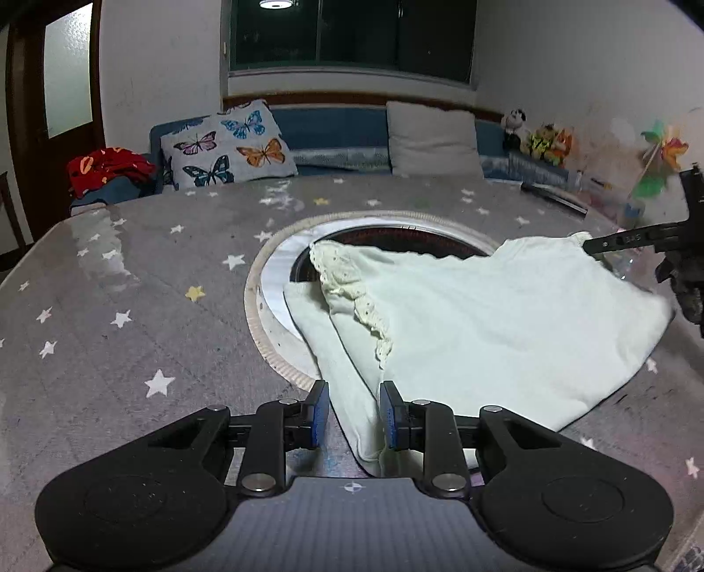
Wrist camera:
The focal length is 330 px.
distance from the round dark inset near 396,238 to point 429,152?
1.579 m
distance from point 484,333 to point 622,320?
0.172 m
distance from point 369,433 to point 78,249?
0.468 m
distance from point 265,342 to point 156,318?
0.108 m
